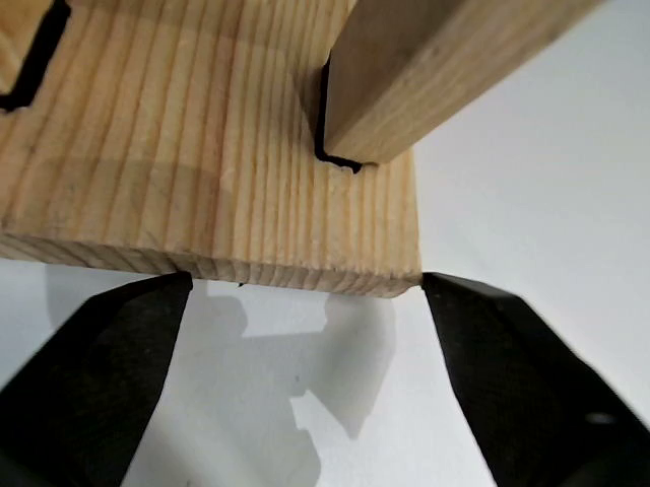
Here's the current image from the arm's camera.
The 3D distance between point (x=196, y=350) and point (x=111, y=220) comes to 2.0 inches.
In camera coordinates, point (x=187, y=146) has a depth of 3.8 inches.
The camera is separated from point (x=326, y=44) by 4.9 inches.
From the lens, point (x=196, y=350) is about 4.4 inches away.
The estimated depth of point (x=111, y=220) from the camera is 3.4 inches.
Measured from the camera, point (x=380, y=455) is 4.5 inches away.
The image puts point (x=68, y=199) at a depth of 3.3 inches.
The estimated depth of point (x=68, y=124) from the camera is 3.5 inches.
